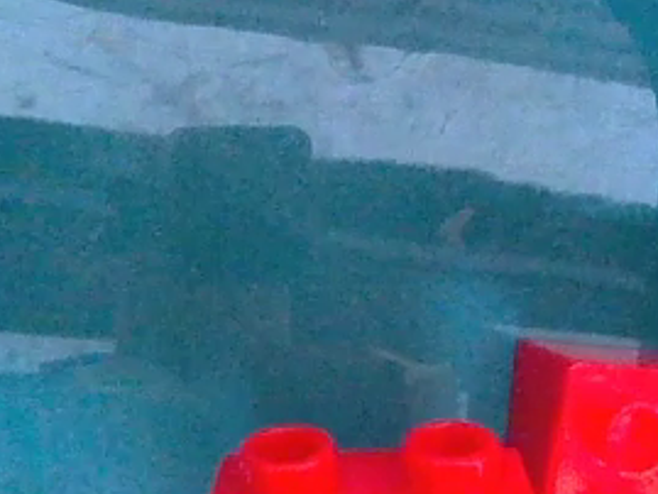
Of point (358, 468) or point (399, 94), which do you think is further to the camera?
point (399, 94)

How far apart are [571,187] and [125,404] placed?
0.217ft

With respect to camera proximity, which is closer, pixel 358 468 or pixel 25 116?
pixel 358 468

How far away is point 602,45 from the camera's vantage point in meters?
0.129

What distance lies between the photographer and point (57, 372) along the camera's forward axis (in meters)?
0.124

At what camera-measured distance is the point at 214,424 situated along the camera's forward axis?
0.127 metres

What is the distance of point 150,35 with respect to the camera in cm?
12.3

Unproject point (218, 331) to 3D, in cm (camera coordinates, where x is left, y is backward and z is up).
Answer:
(1.4, -12.7, -1.1)

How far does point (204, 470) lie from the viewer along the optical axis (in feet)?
0.417

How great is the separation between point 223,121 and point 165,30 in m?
0.013

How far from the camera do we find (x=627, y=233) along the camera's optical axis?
132 millimetres

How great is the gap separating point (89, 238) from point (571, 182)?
0.211 ft

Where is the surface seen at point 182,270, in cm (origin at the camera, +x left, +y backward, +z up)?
(1.9, -12.6, -0.3)

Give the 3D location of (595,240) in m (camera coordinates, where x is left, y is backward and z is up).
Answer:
(-0.037, -0.132, 0.001)

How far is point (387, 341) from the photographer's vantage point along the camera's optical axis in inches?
5.09

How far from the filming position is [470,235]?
130 millimetres

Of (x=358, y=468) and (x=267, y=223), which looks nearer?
(x=358, y=468)

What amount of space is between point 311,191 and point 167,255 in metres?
0.020

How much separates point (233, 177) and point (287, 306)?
0.060 ft

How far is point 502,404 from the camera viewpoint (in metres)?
0.131
